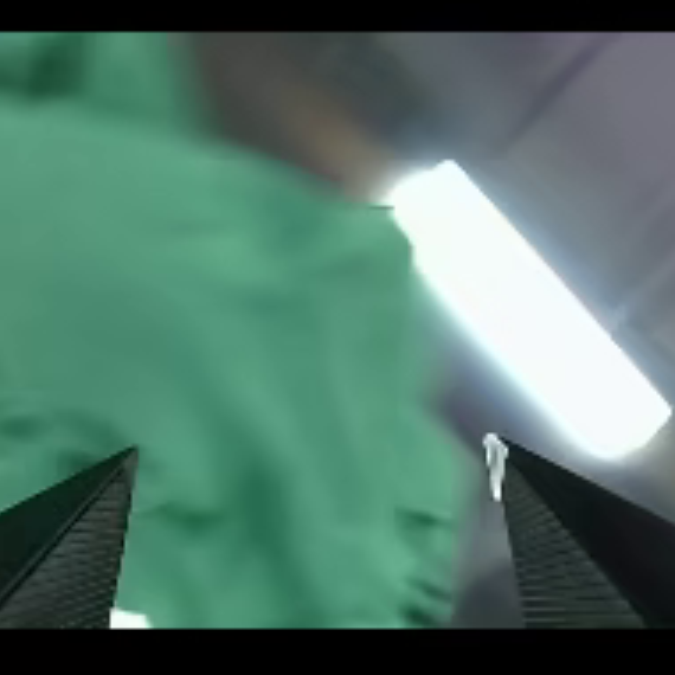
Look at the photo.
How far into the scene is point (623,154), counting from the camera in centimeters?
37.8
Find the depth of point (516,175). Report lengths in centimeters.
36.8
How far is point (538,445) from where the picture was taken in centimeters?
39.2
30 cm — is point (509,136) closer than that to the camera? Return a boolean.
False
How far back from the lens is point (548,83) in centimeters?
36.4
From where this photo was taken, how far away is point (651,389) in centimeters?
40.1
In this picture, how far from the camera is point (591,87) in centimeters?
36.9
